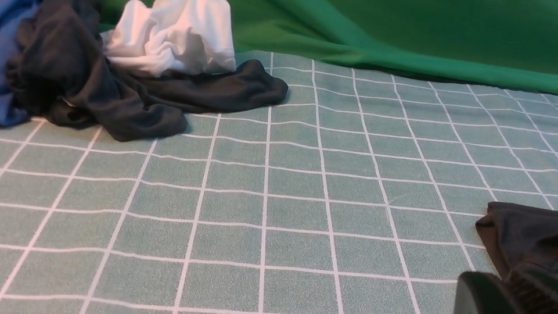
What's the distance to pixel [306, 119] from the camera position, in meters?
0.512 meters
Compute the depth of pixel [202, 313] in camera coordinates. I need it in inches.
11.6 inches
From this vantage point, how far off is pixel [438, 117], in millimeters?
551 millimeters
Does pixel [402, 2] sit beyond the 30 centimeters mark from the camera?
Yes
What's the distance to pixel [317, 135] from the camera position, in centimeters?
48.9 centimeters
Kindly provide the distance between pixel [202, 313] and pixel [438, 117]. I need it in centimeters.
35.6 centimeters
